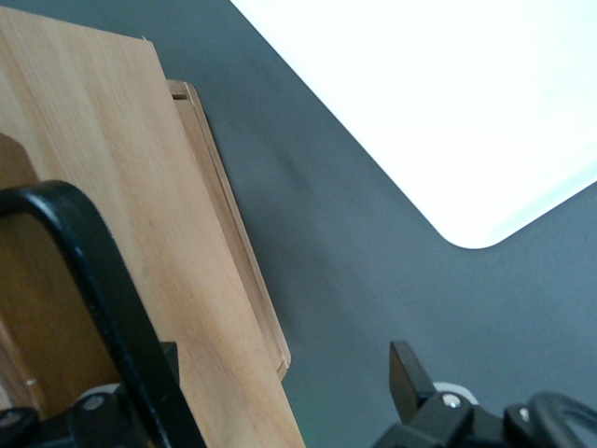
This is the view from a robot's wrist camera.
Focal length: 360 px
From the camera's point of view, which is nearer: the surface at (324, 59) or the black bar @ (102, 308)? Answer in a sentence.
When the surface at (324, 59) and the black bar @ (102, 308) are compared by distance to the camera, the closer is the black bar @ (102, 308).

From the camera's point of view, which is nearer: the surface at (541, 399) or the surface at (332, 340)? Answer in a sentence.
When the surface at (541, 399) and the surface at (332, 340) are compared by distance to the camera, the closer is the surface at (541, 399).

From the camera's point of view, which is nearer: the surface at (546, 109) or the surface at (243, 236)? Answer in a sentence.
When the surface at (546, 109) and the surface at (243, 236) are compared by distance to the camera, the closer is the surface at (546, 109).

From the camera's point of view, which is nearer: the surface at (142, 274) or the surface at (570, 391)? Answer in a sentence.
When the surface at (142, 274) and the surface at (570, 391) are compared by distance to the camera, the closer is the surface at (142, 274).

